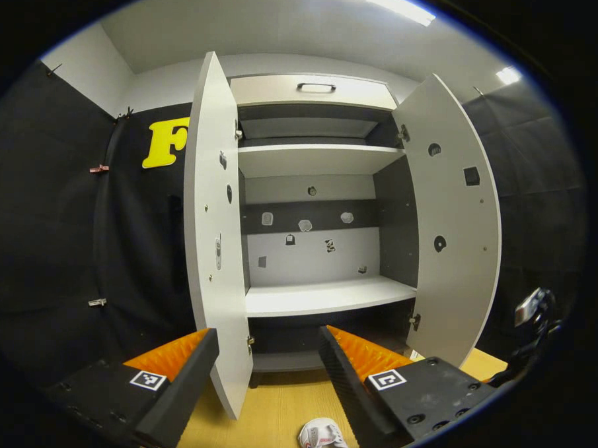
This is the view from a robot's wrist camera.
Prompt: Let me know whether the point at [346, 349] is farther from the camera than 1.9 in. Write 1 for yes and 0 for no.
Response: 1

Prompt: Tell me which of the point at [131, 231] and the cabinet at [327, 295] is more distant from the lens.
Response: That would be the point at [131, 231].

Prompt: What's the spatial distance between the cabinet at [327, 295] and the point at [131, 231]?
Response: Just about 86.8 cm.

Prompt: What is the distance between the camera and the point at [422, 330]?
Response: Approximately 42.6 cm.

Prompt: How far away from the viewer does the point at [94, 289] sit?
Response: The depth is 56.2 cm.

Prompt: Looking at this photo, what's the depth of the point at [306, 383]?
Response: 48.5 cm or so.

